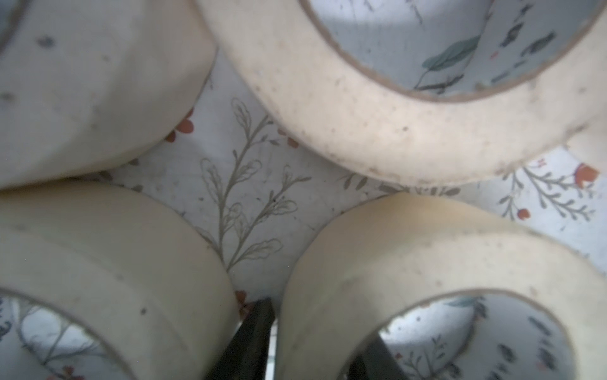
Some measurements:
EE vertical move in image to aim at the art tape roll seen at (85, 273) - up
the art tape roll seen at (85, 273) L/R - left
